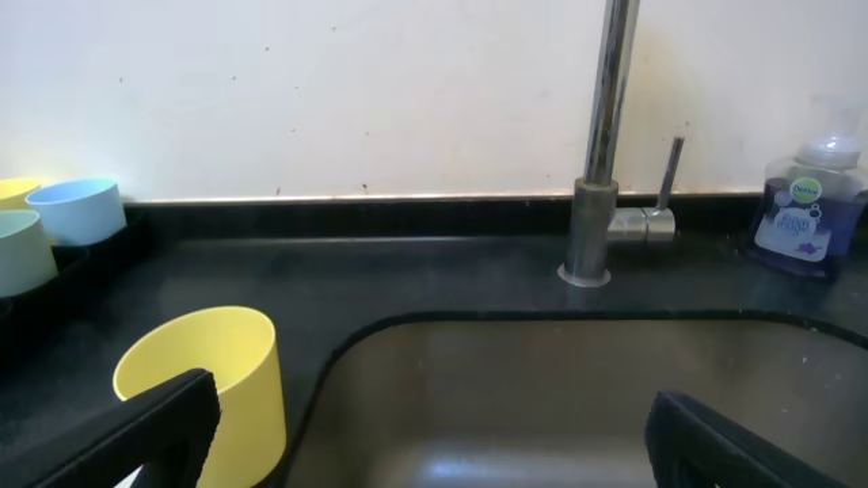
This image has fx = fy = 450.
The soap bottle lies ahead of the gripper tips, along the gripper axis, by 291 mm.
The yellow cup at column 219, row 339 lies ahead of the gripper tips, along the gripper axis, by 138 mm.
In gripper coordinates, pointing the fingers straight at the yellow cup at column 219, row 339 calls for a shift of 132 mm to the left and 100 mm down.
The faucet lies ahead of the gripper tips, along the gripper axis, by 269 mm.
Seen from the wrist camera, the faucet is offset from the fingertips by 136 mm to the right.
